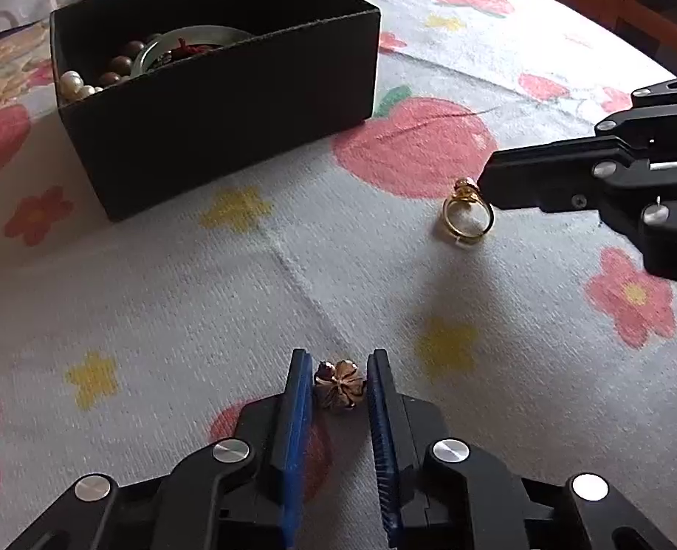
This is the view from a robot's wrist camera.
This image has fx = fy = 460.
<question>From the camera, how far is the small flower-shaped earring at (339, 382)?</question>
<answer>12.3 centimeters</answer>
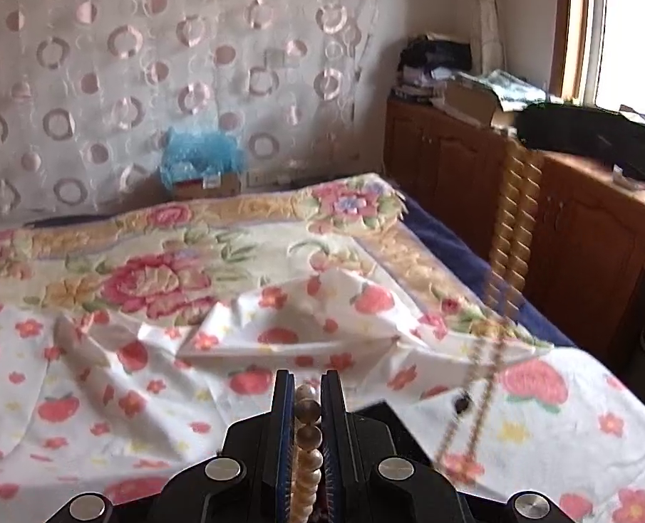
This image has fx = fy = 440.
<question>From the camera, how far is the spot at (596, 215)?</question>
<answer>121.9 centimeters</answer>
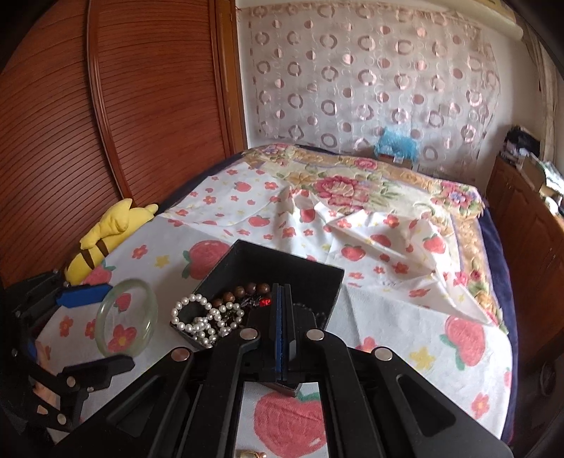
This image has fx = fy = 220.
<question>From the camera, how far is the box at (282, 261)?</question>
<answer>23.2 centimeters</answer>
